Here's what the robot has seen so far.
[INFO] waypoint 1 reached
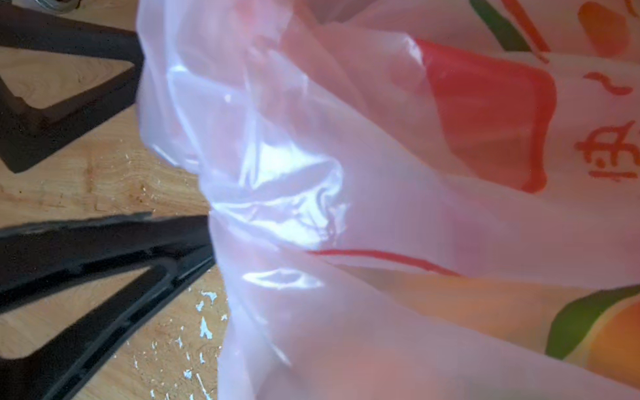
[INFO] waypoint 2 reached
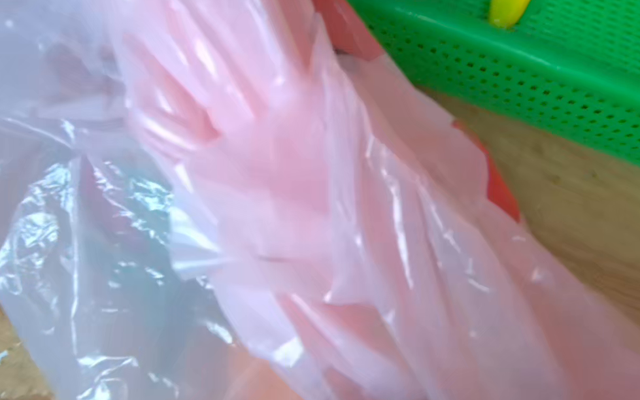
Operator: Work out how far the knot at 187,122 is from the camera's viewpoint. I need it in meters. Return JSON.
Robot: {"result_m": 0.094}
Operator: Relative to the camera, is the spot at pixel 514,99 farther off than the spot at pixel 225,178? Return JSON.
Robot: {"result": true}
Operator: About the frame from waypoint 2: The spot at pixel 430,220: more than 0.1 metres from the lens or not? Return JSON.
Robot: {"result": false}
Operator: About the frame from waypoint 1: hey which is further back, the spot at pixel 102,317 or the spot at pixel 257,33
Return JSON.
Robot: {"result": "spot at pixel 102,317"}
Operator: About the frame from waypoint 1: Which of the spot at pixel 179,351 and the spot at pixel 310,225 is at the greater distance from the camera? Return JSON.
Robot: {"result": "spot at pixel 179,351"}
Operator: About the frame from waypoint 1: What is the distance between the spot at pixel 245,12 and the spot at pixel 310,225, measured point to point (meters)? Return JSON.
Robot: {"result_m": 0.040}
